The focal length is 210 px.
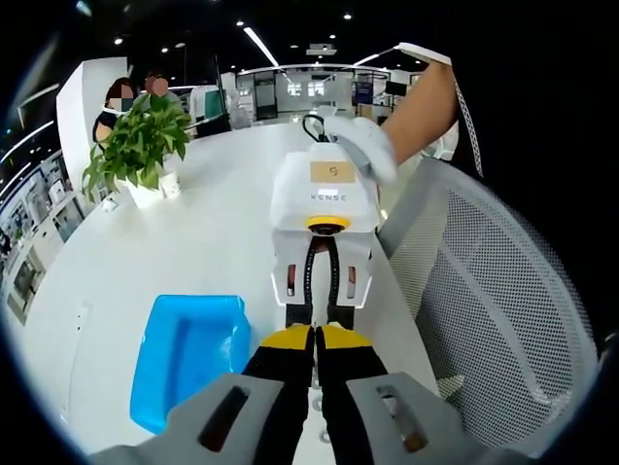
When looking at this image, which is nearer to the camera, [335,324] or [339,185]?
[339,185]

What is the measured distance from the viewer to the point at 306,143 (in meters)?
0.889

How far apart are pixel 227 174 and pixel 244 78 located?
17.901ft

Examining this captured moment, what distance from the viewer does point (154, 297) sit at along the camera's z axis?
250mm

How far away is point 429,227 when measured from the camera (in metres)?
0.278

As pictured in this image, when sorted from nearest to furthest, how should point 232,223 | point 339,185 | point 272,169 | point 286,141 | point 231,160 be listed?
1. point 339,185
2. point 232,223
3. point 272,169
4. point 231,160
5. point 286,141

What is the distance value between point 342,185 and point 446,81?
291mm

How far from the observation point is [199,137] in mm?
1492

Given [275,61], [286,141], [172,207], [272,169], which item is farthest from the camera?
[275,61]

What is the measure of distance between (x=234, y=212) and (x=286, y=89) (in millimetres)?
5507

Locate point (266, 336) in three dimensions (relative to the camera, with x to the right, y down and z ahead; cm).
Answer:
(-5.0, 12.1, 21.5)

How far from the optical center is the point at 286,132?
1149 millimetres

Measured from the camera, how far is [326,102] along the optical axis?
183.65 inches

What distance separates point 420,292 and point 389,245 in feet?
0.343

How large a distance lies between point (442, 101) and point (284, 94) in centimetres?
562.7

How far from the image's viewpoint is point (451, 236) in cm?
23.9

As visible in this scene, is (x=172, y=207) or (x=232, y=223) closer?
(x=232, y=223)

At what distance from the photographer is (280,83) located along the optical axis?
4343 mm

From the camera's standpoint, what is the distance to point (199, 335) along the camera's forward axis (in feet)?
0.679

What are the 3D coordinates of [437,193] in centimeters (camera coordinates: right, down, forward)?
(19.1, -5.9, 25.9)

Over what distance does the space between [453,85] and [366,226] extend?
29.3 centimetres

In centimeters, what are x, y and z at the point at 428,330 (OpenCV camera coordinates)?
(16.8, 13.9, 23.2)

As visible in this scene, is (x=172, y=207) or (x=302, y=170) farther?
(x=172, y=207)
